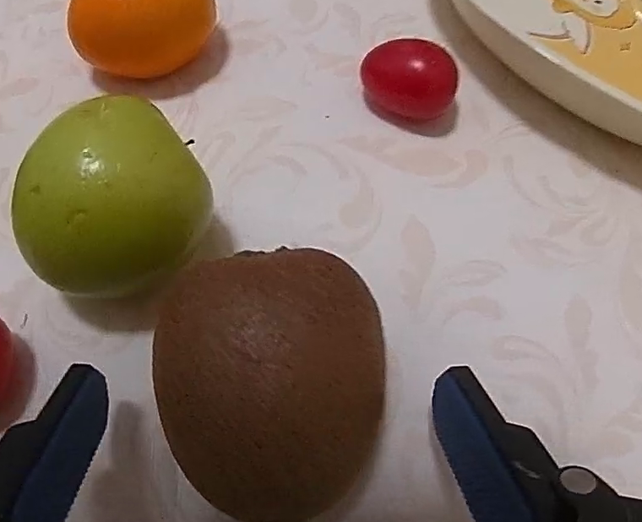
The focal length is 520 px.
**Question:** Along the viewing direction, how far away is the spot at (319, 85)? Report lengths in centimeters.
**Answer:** 18.9

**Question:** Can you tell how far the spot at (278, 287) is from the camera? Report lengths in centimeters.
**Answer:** 10.5

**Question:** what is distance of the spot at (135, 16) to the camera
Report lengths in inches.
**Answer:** 6.1

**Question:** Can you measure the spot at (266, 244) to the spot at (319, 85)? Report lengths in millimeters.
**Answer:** 71

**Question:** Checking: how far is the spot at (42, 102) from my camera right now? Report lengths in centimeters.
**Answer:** 18.3

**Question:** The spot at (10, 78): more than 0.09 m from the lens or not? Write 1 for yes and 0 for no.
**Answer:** 1

